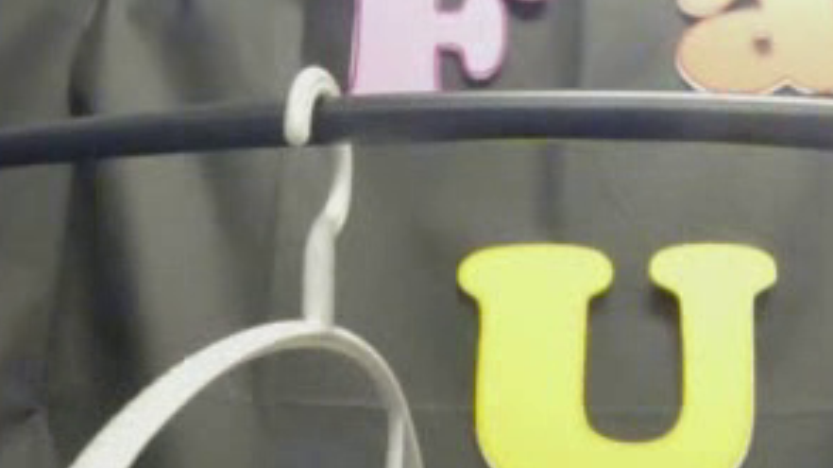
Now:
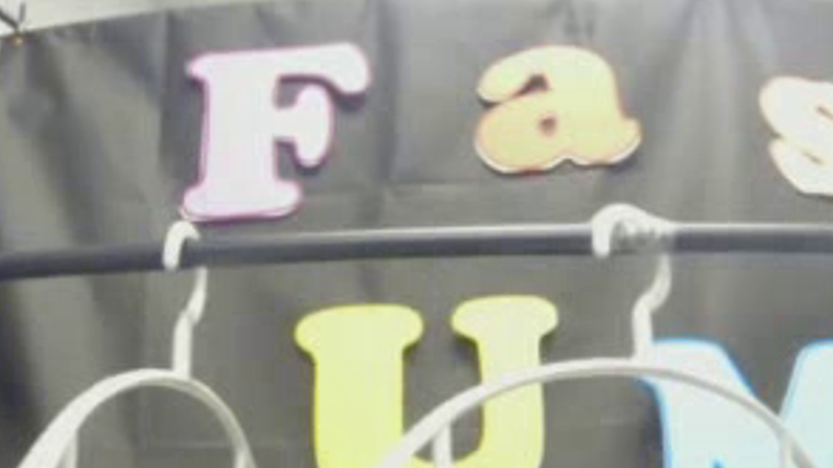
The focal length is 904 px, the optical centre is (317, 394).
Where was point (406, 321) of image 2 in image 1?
[593, 267]
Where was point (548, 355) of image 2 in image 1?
[765, 319]
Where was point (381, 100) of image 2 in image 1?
[562, 11]
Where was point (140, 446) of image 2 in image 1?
[265, 399]
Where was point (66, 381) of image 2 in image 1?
[181, 318]
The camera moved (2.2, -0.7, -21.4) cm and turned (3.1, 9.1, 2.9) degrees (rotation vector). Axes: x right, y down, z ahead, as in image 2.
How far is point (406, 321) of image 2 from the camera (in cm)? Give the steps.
In image 1: (593, 267)
Lens distortion: too large to triangulate
Depth ≈ 119.4 cm
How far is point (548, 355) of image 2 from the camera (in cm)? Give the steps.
In image 1: (765, 319)
Lens distortion: too large to triangulate
Depth ≈ 113.0 cm
